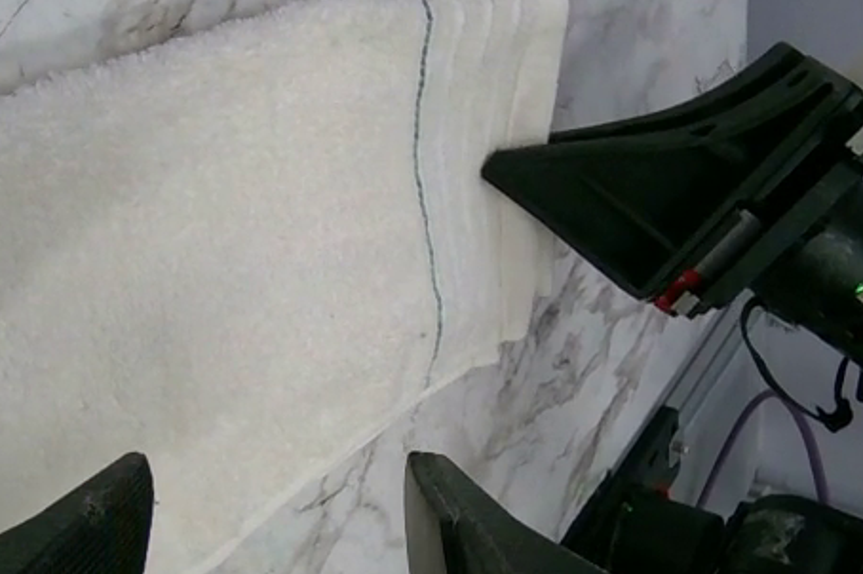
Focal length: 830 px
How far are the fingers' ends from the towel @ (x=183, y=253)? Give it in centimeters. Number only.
9.7
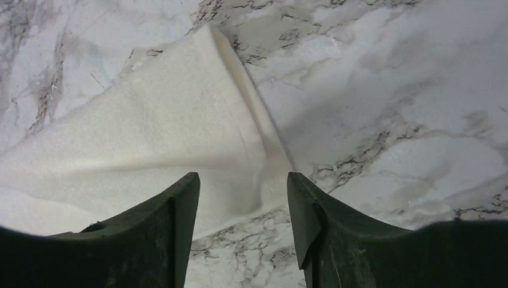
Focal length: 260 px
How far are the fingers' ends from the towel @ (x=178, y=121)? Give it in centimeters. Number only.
9.0
